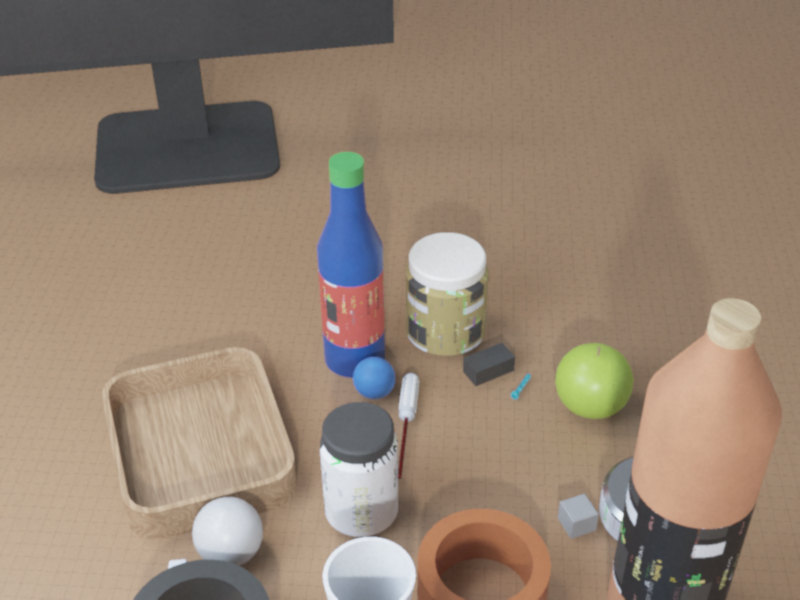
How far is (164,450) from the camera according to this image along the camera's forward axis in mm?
1032

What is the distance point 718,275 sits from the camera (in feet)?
4.000

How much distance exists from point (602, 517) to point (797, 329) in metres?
0.337

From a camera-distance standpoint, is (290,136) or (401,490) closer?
(401,490)

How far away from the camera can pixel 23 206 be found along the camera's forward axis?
51.98 inches

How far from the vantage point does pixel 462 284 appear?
3.501ft

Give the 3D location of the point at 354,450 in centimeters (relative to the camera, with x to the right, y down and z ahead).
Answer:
(-3.6, 11.8, 89.3)

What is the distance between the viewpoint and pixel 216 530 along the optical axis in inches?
35.60

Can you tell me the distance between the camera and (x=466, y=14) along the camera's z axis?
1674 mm

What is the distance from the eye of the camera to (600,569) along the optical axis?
0.936 m

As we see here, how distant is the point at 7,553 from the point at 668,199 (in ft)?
2.655

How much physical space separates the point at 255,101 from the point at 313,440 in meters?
0.587

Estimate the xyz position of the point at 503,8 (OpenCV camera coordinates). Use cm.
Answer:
(15.3, -43.1, 168.8)

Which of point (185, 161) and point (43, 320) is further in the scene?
point (185, 161)

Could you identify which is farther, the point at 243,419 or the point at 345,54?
the point at 345,54

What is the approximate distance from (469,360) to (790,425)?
303 millimetres

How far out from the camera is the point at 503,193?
52.54 inches
